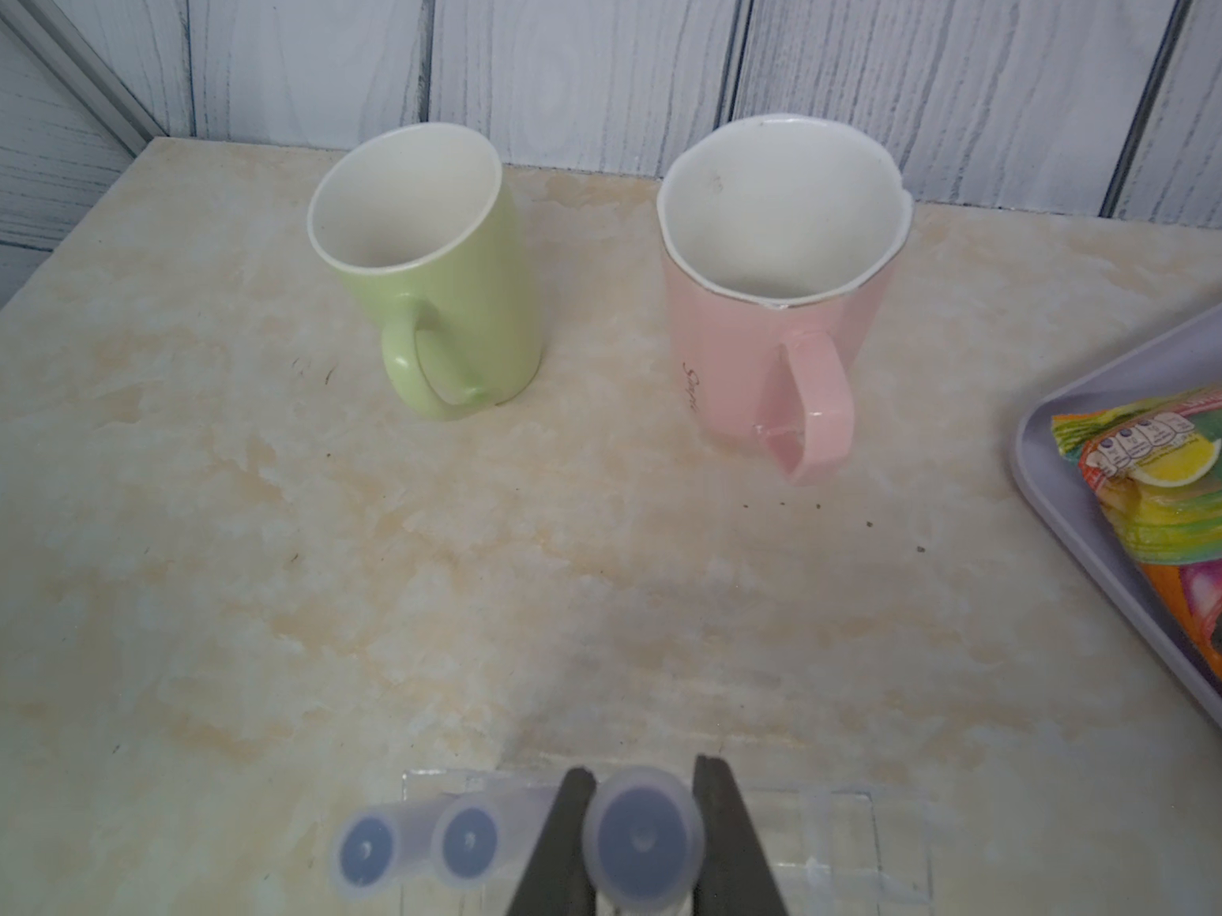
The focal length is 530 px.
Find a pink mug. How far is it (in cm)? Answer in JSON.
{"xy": [784, 207], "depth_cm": 20.8}
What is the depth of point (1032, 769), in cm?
19.6
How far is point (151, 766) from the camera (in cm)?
23.3
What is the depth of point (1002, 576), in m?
0.22
